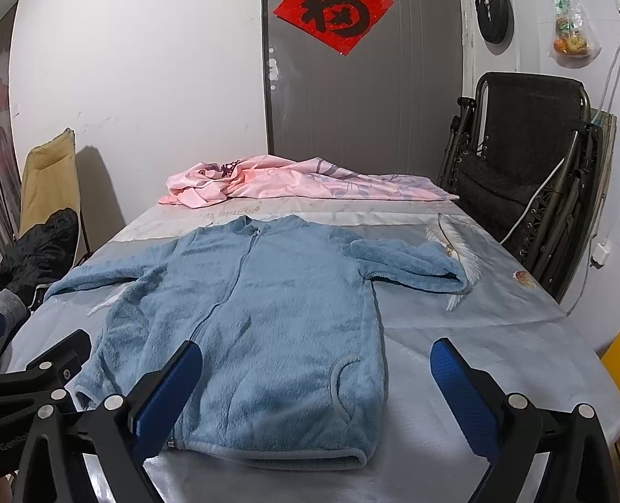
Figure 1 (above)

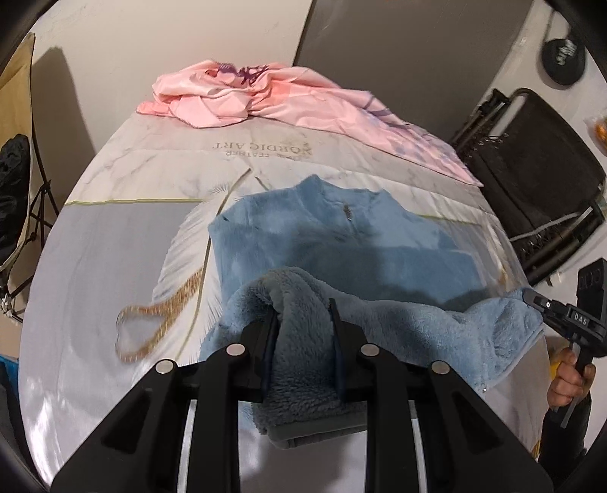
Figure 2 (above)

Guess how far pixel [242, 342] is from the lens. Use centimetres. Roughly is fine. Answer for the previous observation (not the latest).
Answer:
The camera is separated from pixel [242, 342] by 31 cm.
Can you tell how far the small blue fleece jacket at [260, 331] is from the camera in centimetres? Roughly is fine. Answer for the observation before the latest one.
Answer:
The distance between the lens and the small blue fleece jacket at [260, 331] is 33 cm.
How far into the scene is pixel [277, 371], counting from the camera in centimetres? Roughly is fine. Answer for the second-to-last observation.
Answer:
Seen from the camera, pixel [277, 371] lies at a depth of 28 cm.
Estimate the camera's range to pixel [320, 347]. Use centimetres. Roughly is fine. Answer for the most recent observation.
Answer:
The image puts pixel [320, 347] at a depth of 8 cm.
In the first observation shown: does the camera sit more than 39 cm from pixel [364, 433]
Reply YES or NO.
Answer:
NO
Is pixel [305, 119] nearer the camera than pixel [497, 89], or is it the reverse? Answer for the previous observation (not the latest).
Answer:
In the comparison between pixel [305, 119] and pixel [497, 89], the closer to the camera is pixel [497, 89].
